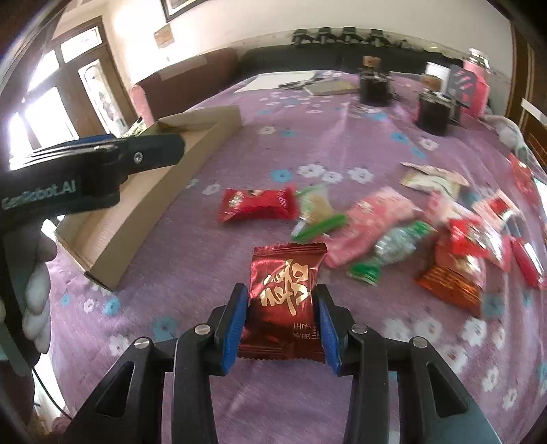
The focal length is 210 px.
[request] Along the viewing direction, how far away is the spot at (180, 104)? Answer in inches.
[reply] 44.1 in
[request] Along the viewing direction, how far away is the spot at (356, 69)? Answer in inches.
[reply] 37.5 in
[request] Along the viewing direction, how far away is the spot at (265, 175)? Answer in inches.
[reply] 8.2 in
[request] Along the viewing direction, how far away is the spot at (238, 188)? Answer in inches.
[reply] 8.0 in
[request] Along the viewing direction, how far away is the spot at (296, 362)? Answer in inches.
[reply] 4.1 in
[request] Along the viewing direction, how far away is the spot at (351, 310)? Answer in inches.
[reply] 4.6 in
